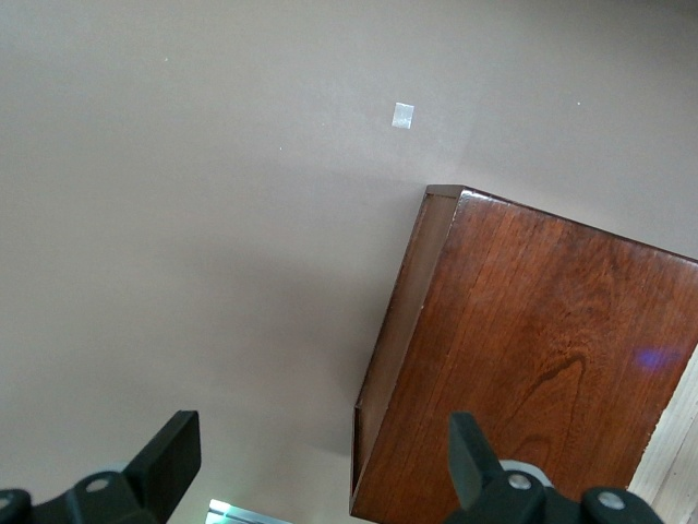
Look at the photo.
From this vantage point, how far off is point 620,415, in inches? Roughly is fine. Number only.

16

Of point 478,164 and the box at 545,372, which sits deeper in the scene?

point 478,164

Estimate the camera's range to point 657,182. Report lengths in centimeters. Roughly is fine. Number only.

57

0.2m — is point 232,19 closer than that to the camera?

No.

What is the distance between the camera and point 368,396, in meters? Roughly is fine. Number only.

0.54

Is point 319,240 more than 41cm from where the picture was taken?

Yes.

